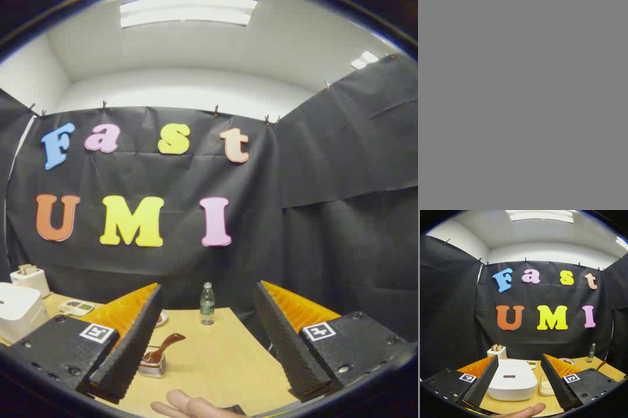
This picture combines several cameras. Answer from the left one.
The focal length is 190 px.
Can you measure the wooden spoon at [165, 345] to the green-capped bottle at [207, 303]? About 13.9 inches.
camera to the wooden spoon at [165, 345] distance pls About 12.8 inches.
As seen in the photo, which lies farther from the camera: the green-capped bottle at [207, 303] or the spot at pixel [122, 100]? The spot at pixel [122, 100].
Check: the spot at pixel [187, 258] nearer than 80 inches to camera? Yes.
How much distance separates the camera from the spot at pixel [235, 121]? About 46.1 inches.
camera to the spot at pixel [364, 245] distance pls About 21.6 inches.
